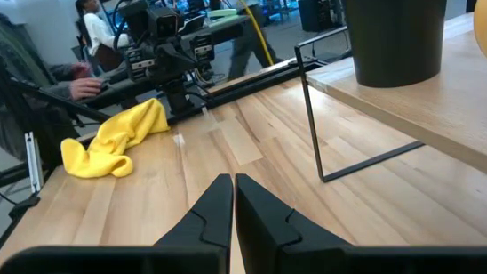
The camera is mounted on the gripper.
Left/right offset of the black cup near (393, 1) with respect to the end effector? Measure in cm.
About 11.8 cm to the right.
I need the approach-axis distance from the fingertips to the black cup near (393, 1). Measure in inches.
4.9 in.
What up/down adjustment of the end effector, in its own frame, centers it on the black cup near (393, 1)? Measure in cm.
It's 7.4 cm up in the gripper's frame.
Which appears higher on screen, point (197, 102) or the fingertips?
Point (197, 102) is higher in the photo.
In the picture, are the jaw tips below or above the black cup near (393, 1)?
The jaw tips appear below the black cup near (393, 1) in the picture.
